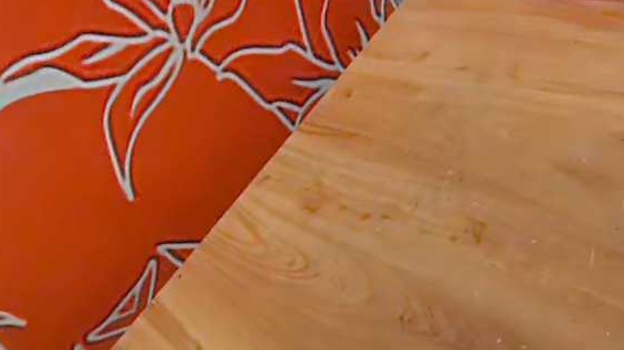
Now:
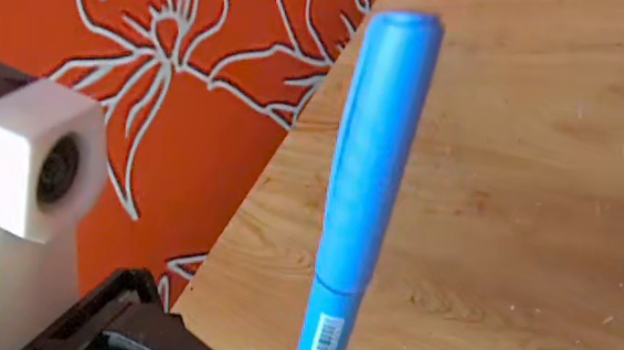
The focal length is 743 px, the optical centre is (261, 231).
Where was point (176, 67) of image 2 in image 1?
[188, 54]
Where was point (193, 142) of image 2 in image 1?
[196, 130]
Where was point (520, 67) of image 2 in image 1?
[530, 103]
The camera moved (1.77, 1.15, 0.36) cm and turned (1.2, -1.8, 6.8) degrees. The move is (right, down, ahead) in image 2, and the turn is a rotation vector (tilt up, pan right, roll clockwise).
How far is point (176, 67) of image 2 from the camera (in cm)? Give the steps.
Same point in image 1: (188, 54)
Lens distortion: small, but non-square pixels can throw off triangulation
Estimated depth ≈ 78.9 cm
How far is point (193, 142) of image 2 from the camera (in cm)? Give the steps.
Same point in image 1: (196, 130)
Lens distortion: small, but non-square pixels can throw off triangulation
Estimated depth ≈ 81.4 cm
